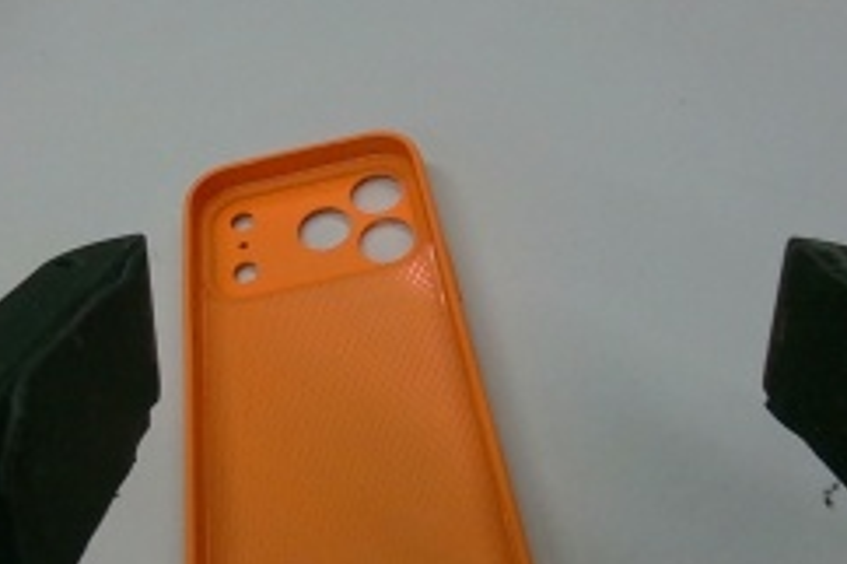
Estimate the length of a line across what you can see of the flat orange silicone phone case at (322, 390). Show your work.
Real size ≈ 7.8 cm
Edge pixels: (187, 390), (481, 390)
Size in pixels = 481 - 187 = 294 px
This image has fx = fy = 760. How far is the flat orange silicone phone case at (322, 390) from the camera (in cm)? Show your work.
Depth = focal length × real size / size in pixels = 760 × 7.8 / 294 = 20.2 cm
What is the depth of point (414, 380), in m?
0.20
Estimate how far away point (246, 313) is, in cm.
22.1
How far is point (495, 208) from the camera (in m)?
0.23
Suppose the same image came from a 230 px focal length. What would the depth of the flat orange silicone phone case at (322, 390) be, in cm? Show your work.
Depth = focal length × real size / size in pixels = 230 × 7.8 / 294 = 6.1 cm
